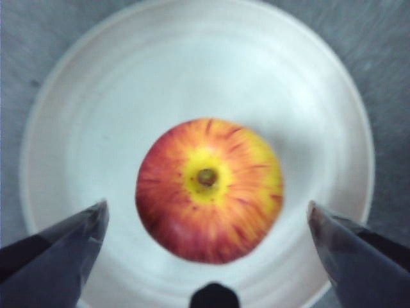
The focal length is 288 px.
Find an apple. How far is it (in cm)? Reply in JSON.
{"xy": [208, 188], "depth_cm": 12.0}
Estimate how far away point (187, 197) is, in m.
0.120
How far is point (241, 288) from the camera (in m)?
0.173
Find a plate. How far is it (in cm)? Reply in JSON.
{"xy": [193, 64], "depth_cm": 20.3}
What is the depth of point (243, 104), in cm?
19.5
